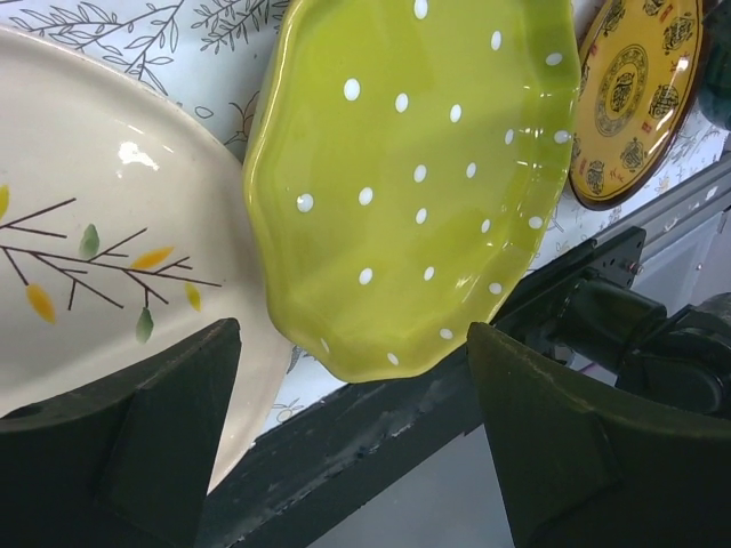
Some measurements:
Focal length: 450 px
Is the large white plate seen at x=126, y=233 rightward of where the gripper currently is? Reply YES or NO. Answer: NO.
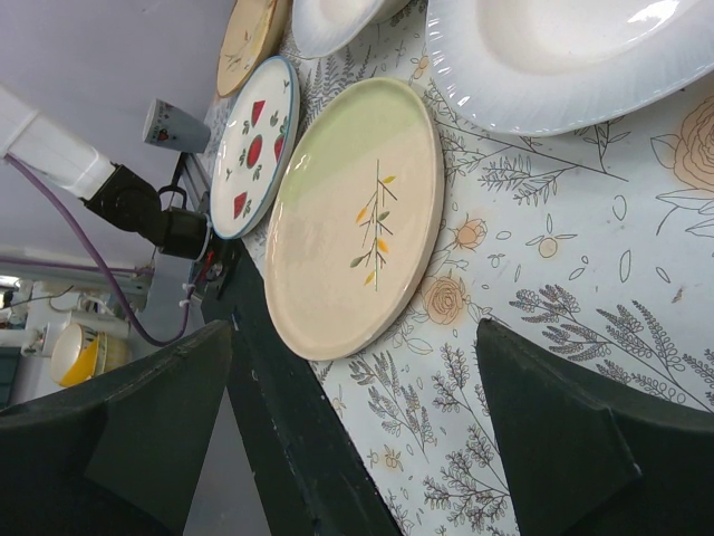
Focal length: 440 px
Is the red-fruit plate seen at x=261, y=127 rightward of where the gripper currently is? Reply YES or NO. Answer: NO.
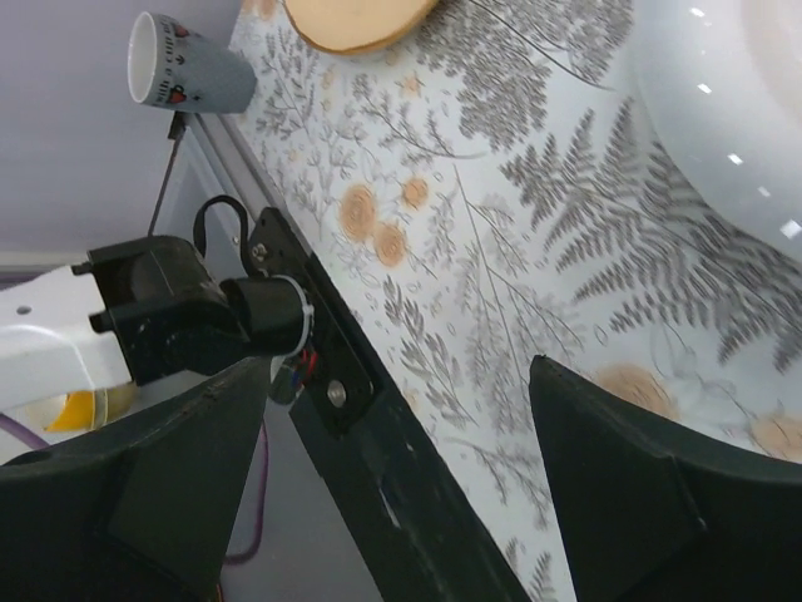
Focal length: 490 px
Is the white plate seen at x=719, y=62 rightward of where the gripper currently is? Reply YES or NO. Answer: YES.
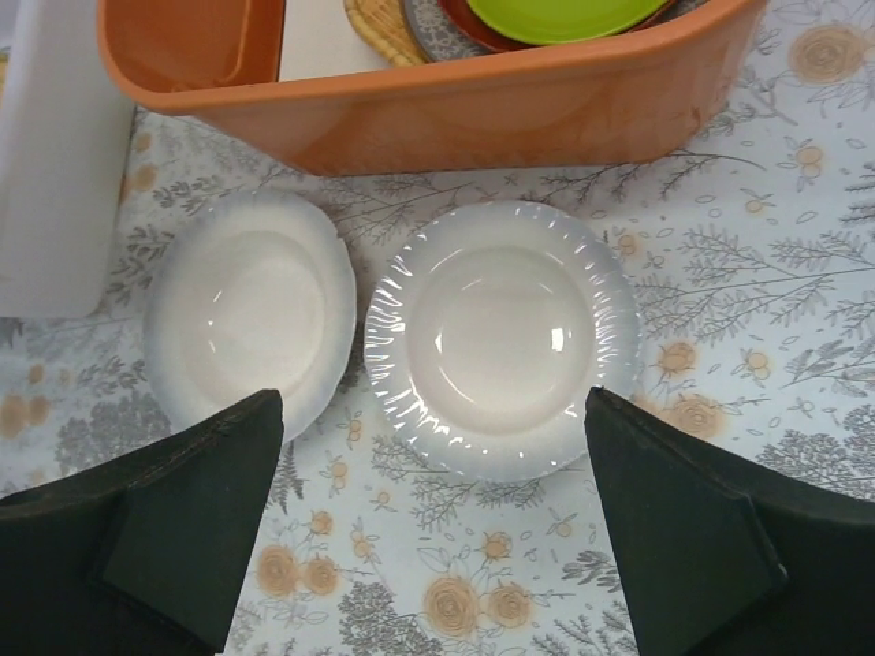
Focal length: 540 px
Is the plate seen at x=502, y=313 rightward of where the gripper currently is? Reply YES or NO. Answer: YES.
